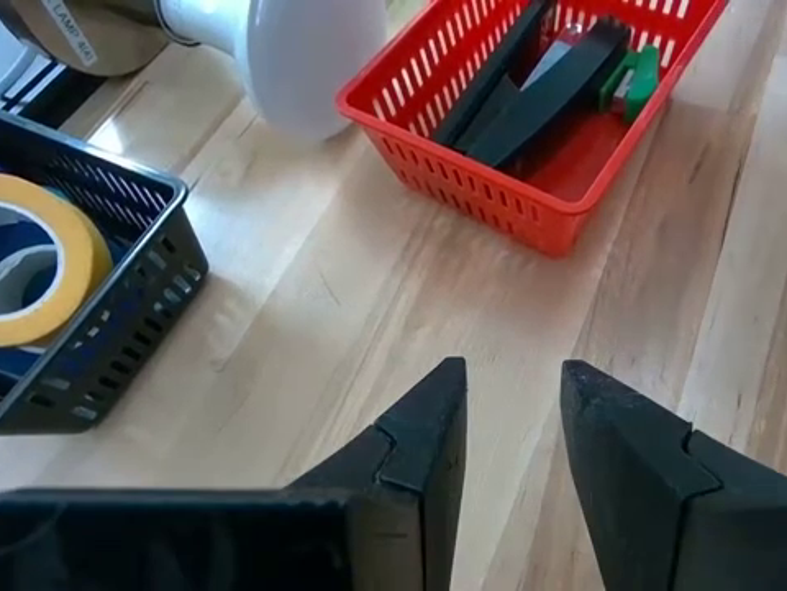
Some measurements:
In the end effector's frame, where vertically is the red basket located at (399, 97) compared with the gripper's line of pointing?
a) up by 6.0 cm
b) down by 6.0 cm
a) up by 6.0 cm
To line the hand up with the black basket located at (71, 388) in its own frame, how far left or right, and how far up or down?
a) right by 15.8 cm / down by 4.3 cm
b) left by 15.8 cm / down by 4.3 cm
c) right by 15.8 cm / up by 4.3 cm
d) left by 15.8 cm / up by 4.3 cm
b) left by 15.8 cm / down by 4.3 cm
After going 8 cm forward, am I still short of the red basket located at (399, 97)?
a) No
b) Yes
b) Yes
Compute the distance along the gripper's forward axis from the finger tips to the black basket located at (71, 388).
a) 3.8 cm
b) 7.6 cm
b) 7.6 cm
